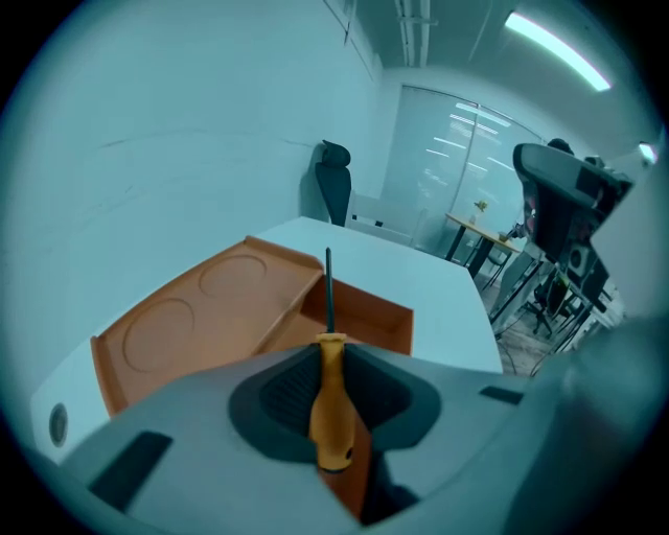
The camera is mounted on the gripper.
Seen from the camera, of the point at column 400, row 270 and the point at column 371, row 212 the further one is the point at column 371, row 212.
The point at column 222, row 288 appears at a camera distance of 143 millimetres.
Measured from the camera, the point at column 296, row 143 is 692 millimetres away.
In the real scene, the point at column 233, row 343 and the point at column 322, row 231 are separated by 414 millimetres, point to point.
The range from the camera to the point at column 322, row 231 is 481 millimetres.
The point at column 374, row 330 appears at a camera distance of 207 millimetres.
